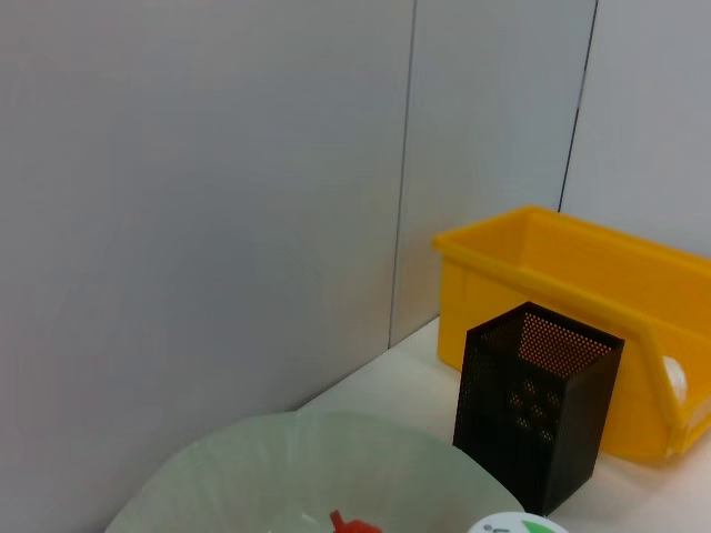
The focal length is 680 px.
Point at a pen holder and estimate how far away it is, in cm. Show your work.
Position in the image: (536, 405)
Edges: (459, 390), (603, 425)
Apparent size = sqrt((603 - 459)^2 + (425 - 390)^2) = 148 px
True size ≈ 9.6 cm
Distance = focal length * true size / apparent size = 680 * 9.6 / 148 = 44.1 cm
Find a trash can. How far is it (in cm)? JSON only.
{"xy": [578, 279], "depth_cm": 60.1}
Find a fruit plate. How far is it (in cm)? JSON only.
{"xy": [223, 468], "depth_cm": 40.3}
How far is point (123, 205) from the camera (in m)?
0.35
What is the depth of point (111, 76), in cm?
32.1
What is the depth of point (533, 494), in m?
0.43
